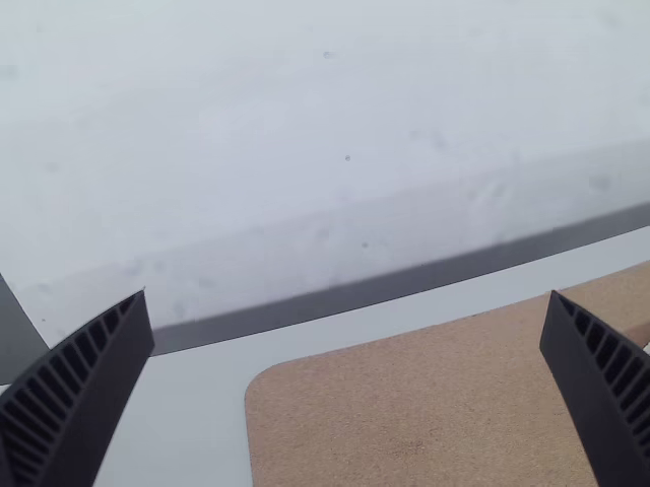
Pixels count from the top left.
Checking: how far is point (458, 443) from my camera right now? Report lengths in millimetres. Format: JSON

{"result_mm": 402}

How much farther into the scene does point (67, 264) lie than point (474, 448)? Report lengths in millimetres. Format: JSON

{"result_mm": 376}

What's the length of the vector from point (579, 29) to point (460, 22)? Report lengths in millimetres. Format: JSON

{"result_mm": 191}

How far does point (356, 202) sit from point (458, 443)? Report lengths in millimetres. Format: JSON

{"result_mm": 456}

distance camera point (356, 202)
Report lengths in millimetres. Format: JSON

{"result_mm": 795}

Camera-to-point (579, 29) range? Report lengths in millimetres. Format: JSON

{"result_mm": 679}

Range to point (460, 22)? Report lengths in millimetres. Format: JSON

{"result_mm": 651}

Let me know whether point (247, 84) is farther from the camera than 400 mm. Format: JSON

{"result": true}

